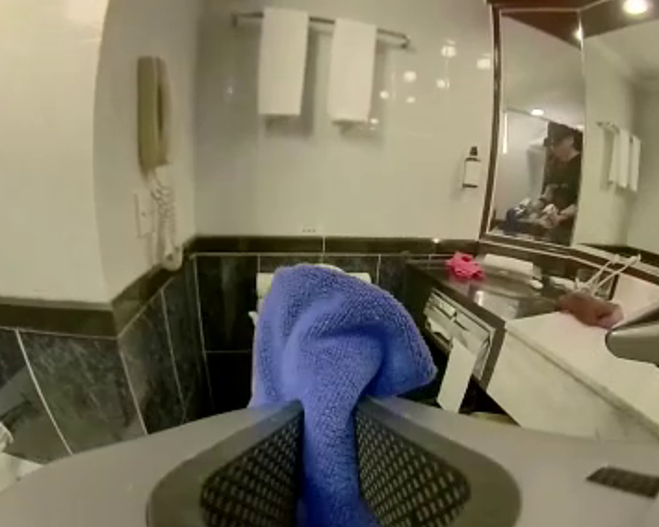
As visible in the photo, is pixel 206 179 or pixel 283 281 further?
pixel 206 179

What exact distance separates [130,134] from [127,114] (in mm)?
39

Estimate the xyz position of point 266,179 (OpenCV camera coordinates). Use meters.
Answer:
(-0.215, -0.289, 0.922)

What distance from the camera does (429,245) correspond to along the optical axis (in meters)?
1.126

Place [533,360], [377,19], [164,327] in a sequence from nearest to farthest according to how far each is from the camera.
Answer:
[533,360] → [164,327] → [377,19]

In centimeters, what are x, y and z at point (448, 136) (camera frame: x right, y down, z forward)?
(47.2, -50.4, 101.1)

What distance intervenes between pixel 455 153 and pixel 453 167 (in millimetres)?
61

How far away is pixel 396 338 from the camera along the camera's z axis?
10.4 centimetres

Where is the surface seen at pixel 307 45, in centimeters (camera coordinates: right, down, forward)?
(-7.4, -74.8, 81.5)

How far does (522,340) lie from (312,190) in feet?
2.555

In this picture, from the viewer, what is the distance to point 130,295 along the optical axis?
1.487ft

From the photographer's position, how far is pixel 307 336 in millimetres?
100

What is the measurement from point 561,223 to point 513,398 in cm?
81.3

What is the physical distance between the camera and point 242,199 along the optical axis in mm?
924

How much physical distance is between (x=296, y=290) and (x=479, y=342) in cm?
76.6

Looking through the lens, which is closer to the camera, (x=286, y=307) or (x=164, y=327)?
(x=286, y=307)

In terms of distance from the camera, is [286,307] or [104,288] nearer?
[286,307]

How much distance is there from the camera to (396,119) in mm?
953

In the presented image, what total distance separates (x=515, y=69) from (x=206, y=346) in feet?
5.711

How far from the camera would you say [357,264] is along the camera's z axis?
3.542ft

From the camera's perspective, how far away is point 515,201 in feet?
3.510

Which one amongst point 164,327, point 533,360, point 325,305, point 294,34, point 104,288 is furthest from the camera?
point 294,34

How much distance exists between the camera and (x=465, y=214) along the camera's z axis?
1.121 m
